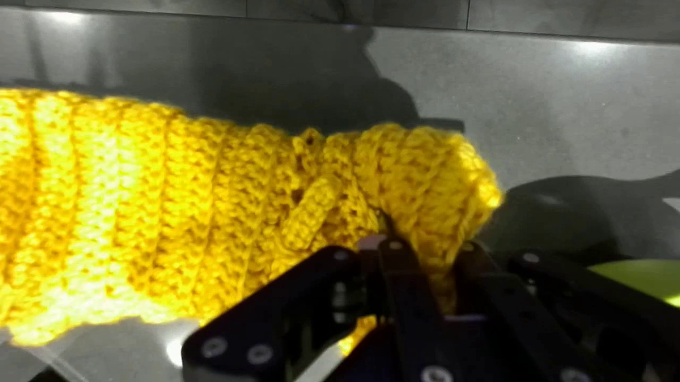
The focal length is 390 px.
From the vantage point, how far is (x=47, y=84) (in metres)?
0.210

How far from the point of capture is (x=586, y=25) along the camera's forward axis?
1062mm

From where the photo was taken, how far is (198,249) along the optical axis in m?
0.168

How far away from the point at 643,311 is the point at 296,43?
0.604 ft

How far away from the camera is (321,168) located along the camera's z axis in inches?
6.65

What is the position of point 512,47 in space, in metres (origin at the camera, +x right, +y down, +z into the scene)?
(0.092, -0.078, 0.210)

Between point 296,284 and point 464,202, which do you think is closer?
point 296,284

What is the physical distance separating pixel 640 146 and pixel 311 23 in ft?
0.646

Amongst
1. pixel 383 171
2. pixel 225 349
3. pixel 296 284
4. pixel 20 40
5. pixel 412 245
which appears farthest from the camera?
pixel 20 40

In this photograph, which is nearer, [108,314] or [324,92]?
[108,314]

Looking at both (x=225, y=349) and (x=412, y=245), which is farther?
(x=412, y=245)

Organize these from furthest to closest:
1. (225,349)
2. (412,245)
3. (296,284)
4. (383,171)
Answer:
(383,171) → (412,245) → (296,284) → (225,349)

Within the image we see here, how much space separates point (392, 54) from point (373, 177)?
3.47 inches

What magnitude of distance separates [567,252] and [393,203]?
14.8 centimetres

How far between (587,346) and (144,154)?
0.571ft

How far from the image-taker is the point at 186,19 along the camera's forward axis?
20.5 cm

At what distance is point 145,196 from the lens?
0.550 ft

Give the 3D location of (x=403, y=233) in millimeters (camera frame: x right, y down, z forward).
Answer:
(22, 15, 139)

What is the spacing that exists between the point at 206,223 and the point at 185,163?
28 millimetres

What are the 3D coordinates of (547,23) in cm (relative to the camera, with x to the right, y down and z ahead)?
(56.0, -45.8, 105.8)

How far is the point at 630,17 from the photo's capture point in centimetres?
106.2

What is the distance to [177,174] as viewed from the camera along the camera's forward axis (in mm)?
169

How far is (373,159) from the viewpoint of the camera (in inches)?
6.18
